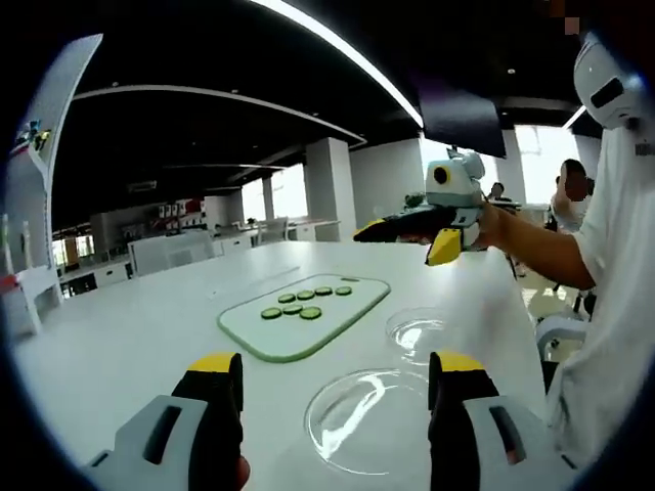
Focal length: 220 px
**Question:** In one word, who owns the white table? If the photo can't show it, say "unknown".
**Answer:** Unknown

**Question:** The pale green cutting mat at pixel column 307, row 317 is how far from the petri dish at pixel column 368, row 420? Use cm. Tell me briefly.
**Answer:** 18.5 cm or so.

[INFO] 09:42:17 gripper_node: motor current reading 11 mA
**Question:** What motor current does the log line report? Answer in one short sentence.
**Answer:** The log line reports a motor current of 11 mA.

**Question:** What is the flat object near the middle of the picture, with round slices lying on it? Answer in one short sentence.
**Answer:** It is a cutting board.

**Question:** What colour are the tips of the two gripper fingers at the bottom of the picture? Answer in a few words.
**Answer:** Yellow and black

